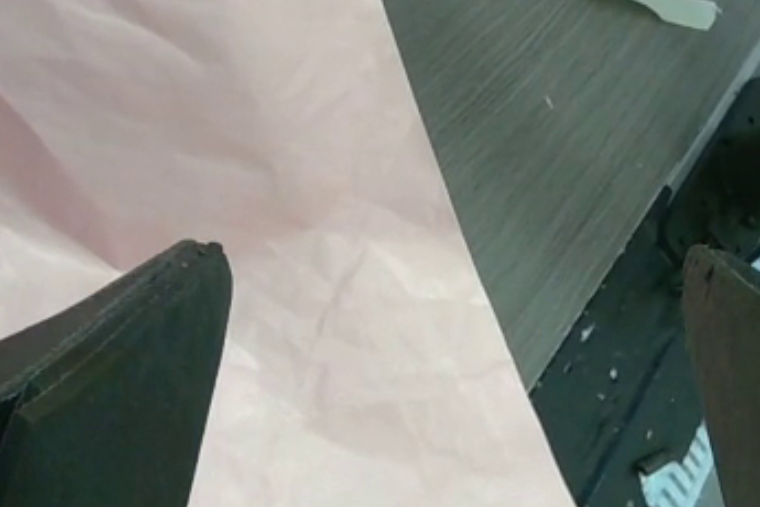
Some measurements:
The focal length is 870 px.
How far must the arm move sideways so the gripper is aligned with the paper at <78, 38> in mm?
Laterally, the paper at <78, 38> lies away from the gripper tips by 124 millimetres left.
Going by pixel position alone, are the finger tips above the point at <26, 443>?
Yes.
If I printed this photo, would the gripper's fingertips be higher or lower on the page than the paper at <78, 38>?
In the photo, the gripper's fingertips appear lower than the paper at <78, 38>.
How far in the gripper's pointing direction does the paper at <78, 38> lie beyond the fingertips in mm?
Ignoring sideways offset, the paper at <78, 38> is ahead of the fingertips along the gripper's axis by 126 millimetres.
